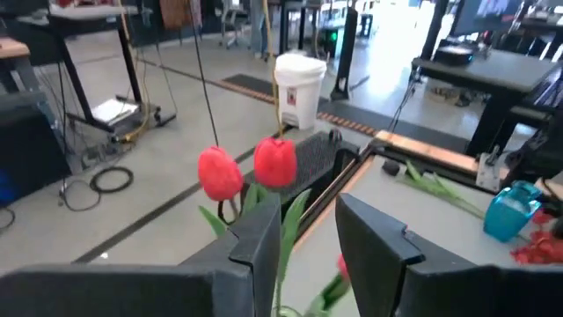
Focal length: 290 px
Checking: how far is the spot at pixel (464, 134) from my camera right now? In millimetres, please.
about 2771 millimetres
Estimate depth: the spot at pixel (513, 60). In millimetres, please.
about 1319 millimetres
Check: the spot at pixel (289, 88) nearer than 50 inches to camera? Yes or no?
no
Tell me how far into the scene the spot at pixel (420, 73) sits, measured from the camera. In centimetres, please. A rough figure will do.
about 126 centimetres
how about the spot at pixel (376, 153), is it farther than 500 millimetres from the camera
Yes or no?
yes
